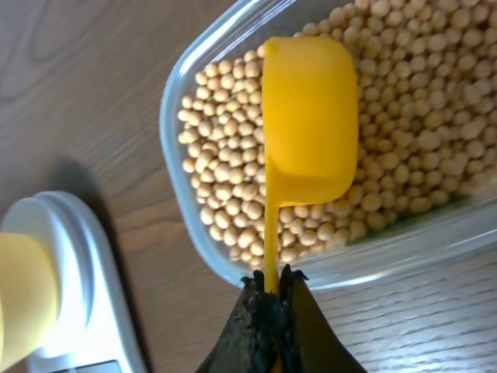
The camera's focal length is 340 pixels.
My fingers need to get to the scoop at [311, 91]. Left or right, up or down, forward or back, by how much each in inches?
0.6 to the right, then 2.1 up, then 1.4 forward

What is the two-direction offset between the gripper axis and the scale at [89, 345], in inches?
5.8 to the left, then 6.5 down

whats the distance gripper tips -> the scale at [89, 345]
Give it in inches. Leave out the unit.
10.0

